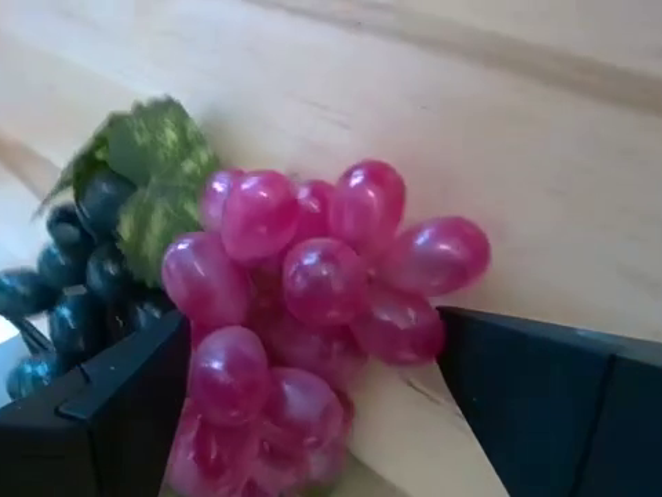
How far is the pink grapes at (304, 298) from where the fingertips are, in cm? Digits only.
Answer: 1.7
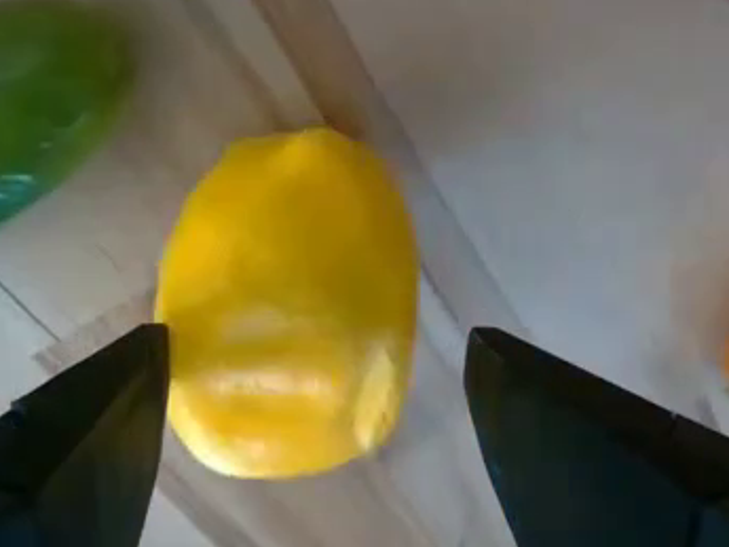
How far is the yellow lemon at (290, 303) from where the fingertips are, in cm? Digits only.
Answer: 1.4
